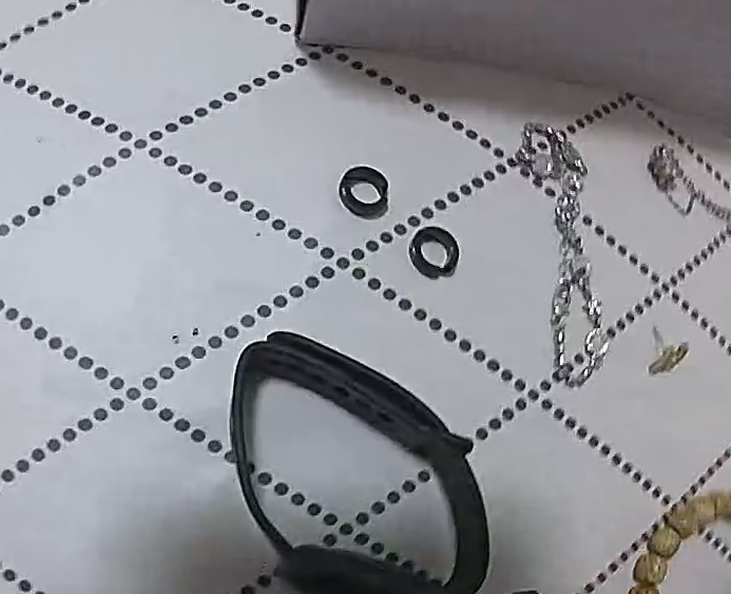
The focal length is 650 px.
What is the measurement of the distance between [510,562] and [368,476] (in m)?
0.048

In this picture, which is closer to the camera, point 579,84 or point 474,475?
point 474,475

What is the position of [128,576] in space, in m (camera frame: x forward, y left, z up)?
(0.142, 0.058, -0.069)

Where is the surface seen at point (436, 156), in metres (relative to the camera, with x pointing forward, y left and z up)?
(0.188, -0.022, 0.041)

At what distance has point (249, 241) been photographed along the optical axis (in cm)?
16.9

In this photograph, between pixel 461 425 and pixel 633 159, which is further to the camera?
pixel 633 159

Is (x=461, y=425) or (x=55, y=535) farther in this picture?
(x=461, y=425)

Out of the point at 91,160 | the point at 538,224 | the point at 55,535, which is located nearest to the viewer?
the point at 55,535

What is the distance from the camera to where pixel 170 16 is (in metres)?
0.181

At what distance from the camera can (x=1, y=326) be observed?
5.85 inches

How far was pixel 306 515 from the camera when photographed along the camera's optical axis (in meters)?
0.156

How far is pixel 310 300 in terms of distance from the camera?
0.554ft

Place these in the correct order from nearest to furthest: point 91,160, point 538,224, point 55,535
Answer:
point 55,535, point 91,160, point 538,224

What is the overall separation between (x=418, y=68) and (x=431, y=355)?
8.9cm

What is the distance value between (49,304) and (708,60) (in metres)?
0.217

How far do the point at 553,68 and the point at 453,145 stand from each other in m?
0.051

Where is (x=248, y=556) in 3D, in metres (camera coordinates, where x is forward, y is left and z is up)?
(0.150, 0.028, -0.064)

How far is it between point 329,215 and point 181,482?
0.264 ft

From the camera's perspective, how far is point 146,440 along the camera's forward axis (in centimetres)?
15.1

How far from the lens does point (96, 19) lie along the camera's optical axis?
0.577ft

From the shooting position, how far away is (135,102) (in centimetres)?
17.1

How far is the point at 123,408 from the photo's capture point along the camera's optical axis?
151mm

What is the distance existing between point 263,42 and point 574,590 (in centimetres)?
18.4
